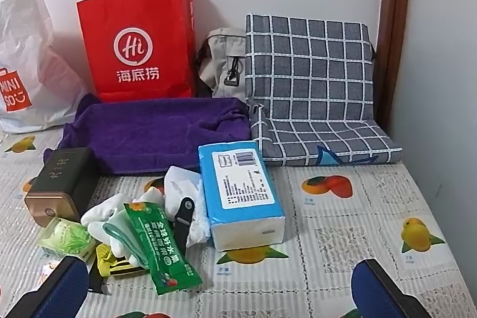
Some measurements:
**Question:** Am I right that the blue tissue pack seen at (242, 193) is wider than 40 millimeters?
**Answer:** yep

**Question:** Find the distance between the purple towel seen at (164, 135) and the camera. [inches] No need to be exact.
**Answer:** 23

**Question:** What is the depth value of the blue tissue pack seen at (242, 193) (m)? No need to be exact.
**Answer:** 0.38

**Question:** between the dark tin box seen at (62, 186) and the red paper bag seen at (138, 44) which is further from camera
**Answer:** red paper bag

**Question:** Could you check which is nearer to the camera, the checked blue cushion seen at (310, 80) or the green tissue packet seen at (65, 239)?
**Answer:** green tissue packet

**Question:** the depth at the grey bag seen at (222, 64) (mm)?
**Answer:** 641

